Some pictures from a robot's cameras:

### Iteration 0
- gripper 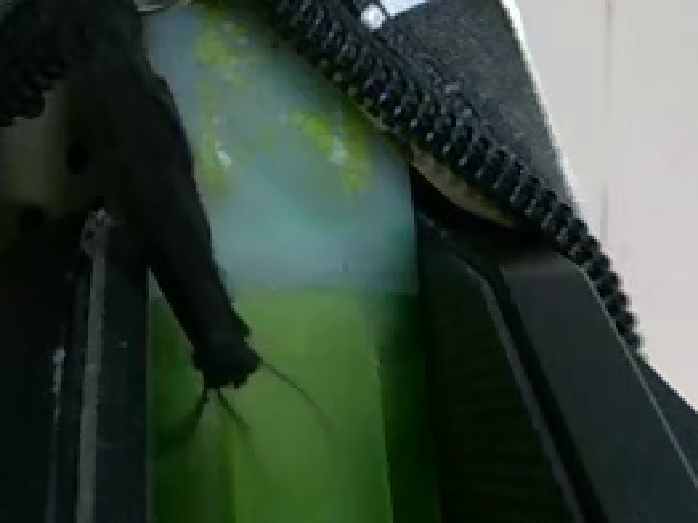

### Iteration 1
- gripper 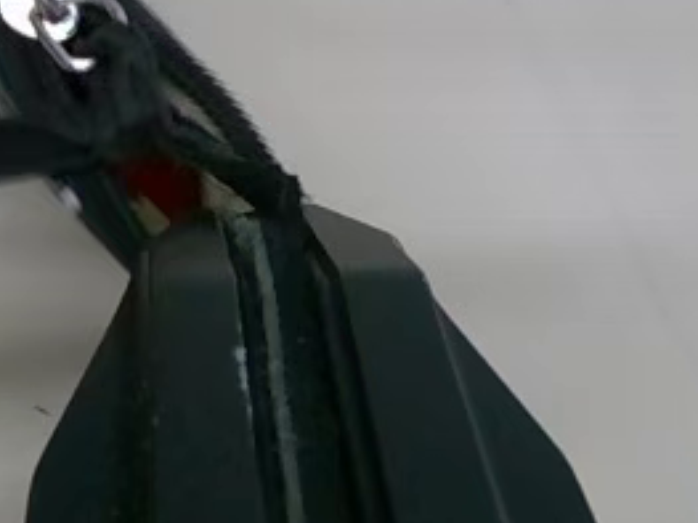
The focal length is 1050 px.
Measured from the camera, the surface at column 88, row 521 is 62 mm away.
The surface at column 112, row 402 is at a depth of 69 mm.
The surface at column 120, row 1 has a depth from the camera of 101 mm.
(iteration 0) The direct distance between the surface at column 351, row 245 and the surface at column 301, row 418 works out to 14 mm.
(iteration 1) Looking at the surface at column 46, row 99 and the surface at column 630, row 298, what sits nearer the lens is the surface at column 46, row 99.
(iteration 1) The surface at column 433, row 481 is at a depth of 64 mm.
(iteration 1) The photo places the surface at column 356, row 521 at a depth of 64 mm.
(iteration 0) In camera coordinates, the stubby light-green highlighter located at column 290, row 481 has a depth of 83 mm.
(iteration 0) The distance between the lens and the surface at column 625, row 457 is 68 mm.
